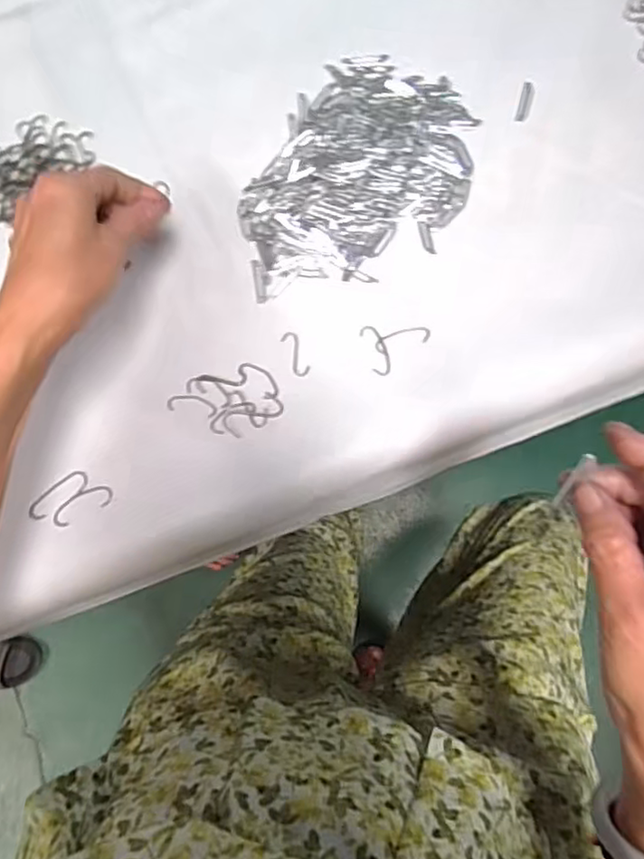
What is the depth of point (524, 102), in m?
0.462
